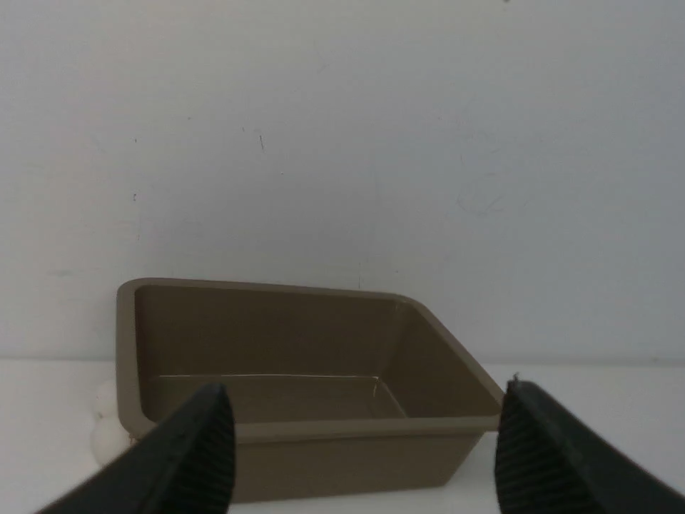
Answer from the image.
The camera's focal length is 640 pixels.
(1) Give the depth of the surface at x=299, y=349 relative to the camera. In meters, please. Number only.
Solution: 0.641
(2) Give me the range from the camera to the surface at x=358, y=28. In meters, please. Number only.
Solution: 0.555
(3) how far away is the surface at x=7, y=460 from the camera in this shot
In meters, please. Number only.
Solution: 0.492
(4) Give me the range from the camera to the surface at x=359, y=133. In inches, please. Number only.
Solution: 23.6
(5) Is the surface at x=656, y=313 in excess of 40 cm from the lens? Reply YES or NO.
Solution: YES.
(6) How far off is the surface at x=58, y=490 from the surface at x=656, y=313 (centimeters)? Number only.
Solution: 73.3
